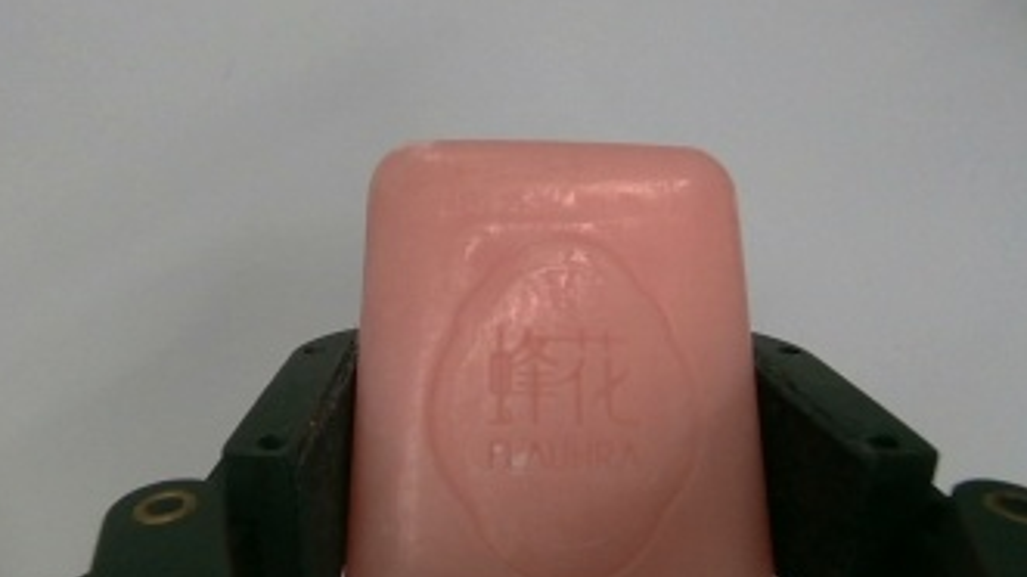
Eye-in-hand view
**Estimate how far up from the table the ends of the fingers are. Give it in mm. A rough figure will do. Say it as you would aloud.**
Fifty-four millimetres

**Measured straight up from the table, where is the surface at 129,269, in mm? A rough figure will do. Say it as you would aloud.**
Zero millimetres

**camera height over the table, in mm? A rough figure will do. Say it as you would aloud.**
One hundred sixty-two millimetres

